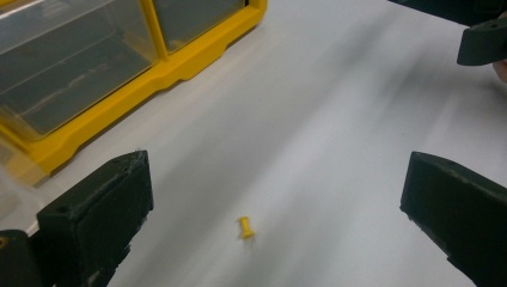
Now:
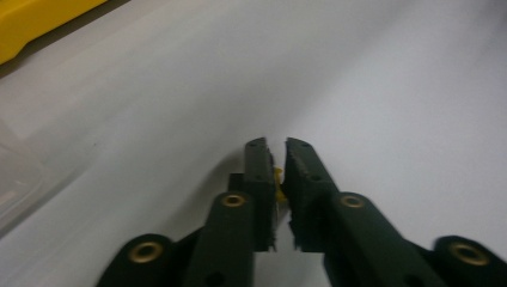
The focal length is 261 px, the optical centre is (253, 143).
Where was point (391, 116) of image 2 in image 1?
[317, 175]
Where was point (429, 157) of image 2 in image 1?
[342, 202]
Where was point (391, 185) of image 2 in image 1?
[315, 223]
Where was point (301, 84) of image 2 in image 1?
[256, 158]
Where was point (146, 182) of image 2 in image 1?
[156, 234]
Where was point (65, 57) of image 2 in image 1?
[99, 152]
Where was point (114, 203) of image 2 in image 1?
[136, 249]
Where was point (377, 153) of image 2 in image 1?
[306, 202]
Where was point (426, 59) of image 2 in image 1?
[342, 132]
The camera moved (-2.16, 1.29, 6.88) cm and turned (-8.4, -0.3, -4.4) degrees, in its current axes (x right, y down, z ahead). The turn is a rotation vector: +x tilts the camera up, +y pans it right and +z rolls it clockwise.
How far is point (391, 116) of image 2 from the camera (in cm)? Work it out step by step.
Same point in image 1: (317, 175)
Lens distortion: small
Without the rotation = (317, 175) rotated by (8.4, 0.3, 4.4) degrees = (317, 141)
Parallax in x = 317 - 391 = -74 px
Pixels from centre = 317 - 253 = 64 px
Depth = (focal length * move right - pixels from centre * move ahead) / parallax = (261 * (-2.16) - 64 * 6.88) / (-74) = (-563.76 - 440.32) / (-74) = -1004.08 / (-74) = 13.6 cm
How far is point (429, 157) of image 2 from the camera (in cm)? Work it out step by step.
Same point in image 1: (342, 202)
Lens distortion: small
Without the rotation = (342, 202) rotated by (8.4, 0.3, 4.4) degrees = (338, 169)
Parallax in x = 338 - 429 = -91 px
Pixels from centre = 338 - 253 = 85 px
Depth = (focal length * move right - pixels from centre * move ahead) / parallax = (261 * (-2.16) - 85 * 6.88) / (-91) = (-563.76 - 584.8) / (-91) = -1148.56 / (-91) = 12.6 cm
